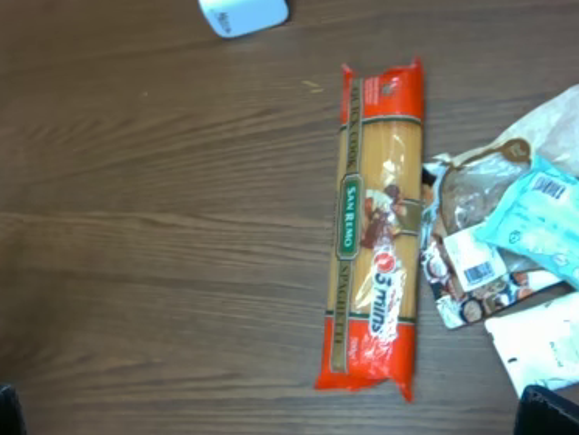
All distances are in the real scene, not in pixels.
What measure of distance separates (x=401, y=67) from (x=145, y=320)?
383 millimetres

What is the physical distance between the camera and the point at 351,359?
44.1 cm

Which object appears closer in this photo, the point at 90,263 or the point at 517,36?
the point at 517,36

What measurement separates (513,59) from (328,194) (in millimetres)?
218

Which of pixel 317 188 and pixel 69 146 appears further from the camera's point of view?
pixel 69 146

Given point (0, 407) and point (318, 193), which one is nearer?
point (0, 407)

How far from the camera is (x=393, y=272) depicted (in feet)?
1.449

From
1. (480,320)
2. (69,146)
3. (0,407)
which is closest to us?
(0,407)

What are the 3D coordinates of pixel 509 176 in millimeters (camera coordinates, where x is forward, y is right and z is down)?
(450, 192, -36)

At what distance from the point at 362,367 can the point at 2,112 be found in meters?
0.594

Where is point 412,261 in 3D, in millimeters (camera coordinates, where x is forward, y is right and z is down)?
(445, 107, 39)

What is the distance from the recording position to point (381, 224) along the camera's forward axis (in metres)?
0.451

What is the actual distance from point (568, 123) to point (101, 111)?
0.517 m

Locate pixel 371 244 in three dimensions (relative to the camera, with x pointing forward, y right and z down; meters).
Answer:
(0.451, 0.072, 0.024)

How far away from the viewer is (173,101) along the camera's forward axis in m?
0.601

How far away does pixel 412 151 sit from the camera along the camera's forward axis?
0.464 m

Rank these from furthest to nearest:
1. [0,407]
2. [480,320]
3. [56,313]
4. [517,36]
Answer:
1. [56,313]
2. [517,36]
3. [480,320]
4. [0,407]

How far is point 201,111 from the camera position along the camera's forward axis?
58.6 cm

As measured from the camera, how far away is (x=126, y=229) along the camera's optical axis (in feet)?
1.904

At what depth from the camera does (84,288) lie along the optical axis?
1.900 ft

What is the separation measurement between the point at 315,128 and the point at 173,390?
31.4cm

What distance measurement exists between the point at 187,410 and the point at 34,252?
0.283 m

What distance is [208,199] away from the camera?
55.6 cm
